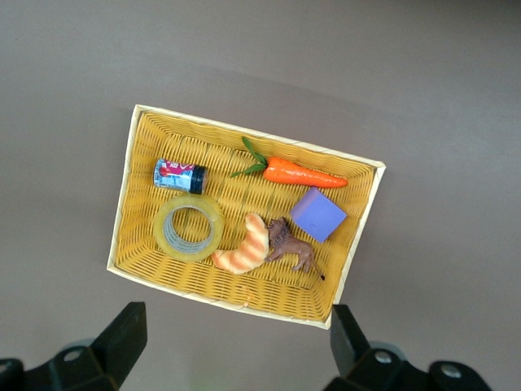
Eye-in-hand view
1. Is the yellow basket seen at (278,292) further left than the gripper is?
no
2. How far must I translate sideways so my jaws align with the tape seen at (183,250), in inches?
left 4.6 inches
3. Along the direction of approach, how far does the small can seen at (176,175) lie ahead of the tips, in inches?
about 13.6 inches
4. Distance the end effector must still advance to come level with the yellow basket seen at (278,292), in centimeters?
about 37.8 centimeters
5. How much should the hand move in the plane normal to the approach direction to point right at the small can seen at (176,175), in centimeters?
left 12.3 centimeters; up 5.4 centimeters
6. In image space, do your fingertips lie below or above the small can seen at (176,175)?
below
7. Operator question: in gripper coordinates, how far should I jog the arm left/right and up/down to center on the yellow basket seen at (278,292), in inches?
right 1.6 inches; down 6.1 inches
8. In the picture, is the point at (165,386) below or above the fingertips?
below
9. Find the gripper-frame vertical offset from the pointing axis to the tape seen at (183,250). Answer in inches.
down 2.8 inches
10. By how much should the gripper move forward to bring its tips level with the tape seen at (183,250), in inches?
about 14.0 inches
